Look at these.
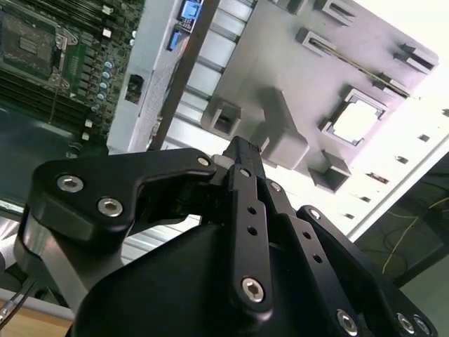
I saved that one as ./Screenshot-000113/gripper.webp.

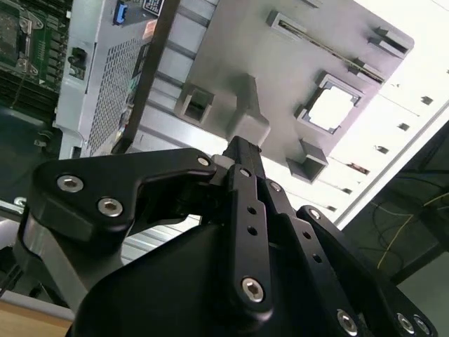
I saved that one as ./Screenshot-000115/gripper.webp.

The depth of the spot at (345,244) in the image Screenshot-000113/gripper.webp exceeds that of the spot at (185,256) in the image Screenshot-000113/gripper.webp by thirty millimetres.
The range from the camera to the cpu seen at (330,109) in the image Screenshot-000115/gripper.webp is three hundred thirty-eight millimetres.
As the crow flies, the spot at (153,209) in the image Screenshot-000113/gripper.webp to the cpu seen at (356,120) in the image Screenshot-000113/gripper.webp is three hundred nineteen millimetres.
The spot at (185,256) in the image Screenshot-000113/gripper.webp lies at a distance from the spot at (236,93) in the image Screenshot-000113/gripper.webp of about three hundred one millimetres.
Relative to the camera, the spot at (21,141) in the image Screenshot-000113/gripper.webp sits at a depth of three hundred twenty-five millimetres.
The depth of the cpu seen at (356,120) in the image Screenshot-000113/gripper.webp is three hundred forty-six millimetres.
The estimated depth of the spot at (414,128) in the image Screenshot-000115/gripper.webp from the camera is three hundred sixty-nine millimetres.
